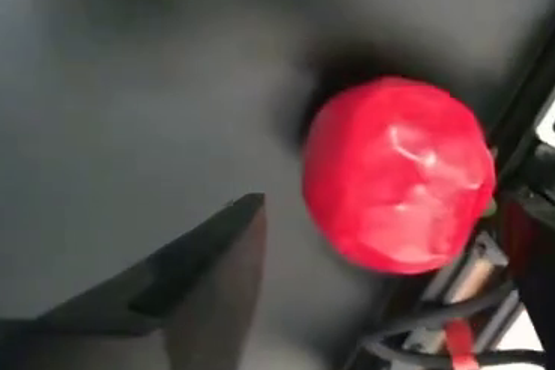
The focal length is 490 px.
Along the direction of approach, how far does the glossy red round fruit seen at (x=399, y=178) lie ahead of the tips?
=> 4.7 cm or so.
